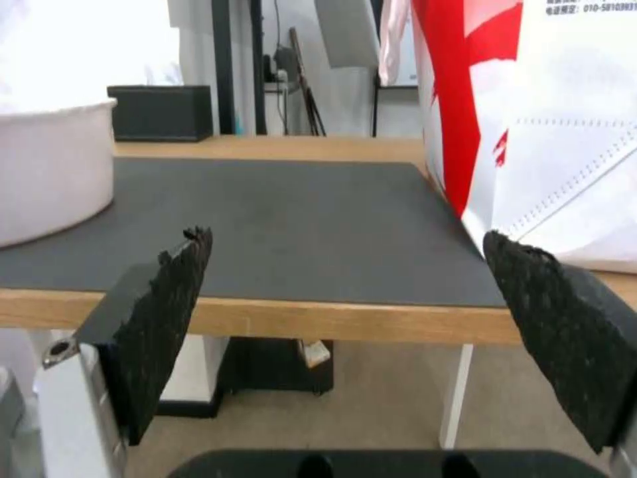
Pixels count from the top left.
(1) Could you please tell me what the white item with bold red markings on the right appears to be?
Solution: A printed bag
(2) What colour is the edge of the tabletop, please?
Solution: The edge of the tabletop is a light wood brown.
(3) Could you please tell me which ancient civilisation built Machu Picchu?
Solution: The Inca
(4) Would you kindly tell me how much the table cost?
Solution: Sorry, the photo can't show that.
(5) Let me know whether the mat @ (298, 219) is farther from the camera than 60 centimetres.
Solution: Nope
